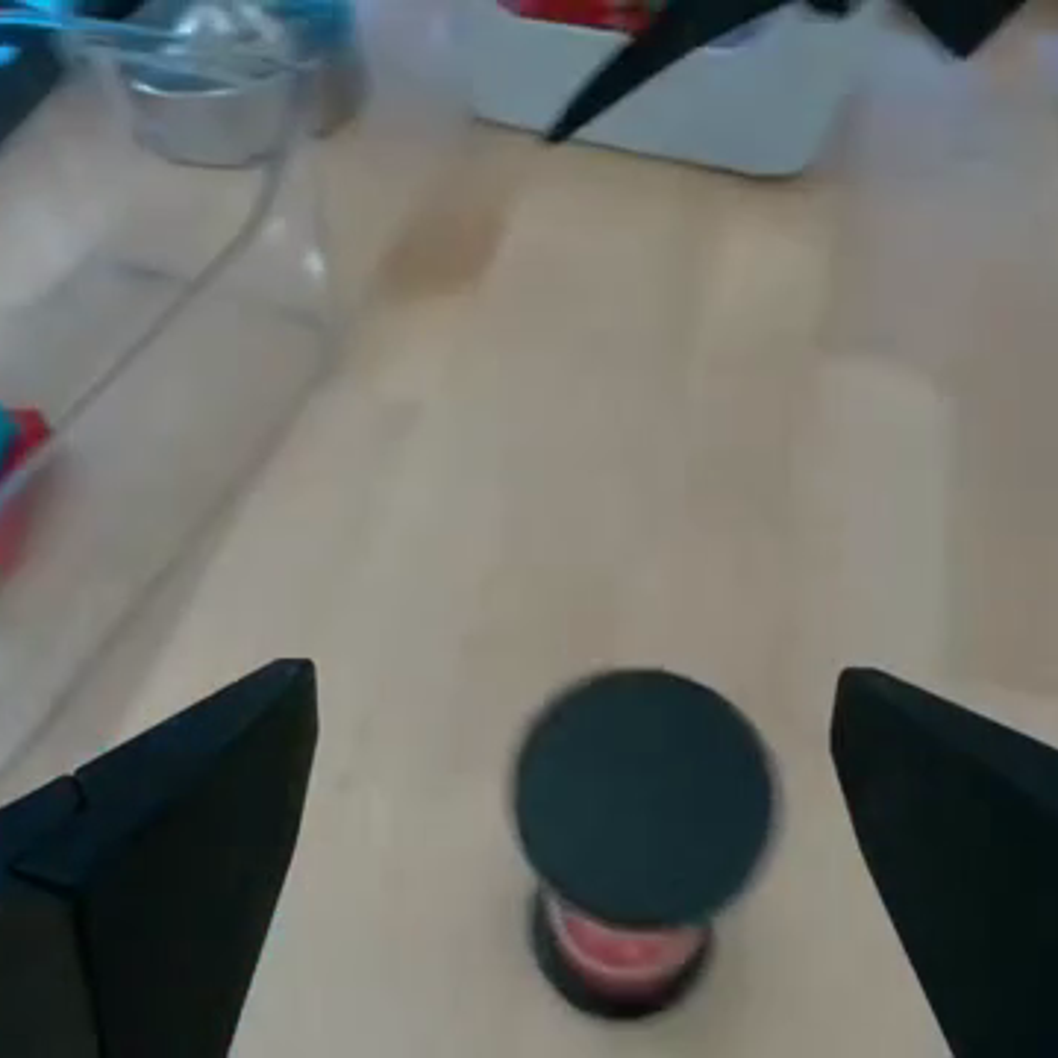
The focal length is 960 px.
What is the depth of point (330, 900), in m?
0.255
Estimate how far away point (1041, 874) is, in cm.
7.2
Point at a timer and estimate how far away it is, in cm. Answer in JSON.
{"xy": [645, 824], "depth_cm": 15.9}
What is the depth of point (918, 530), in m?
0.311
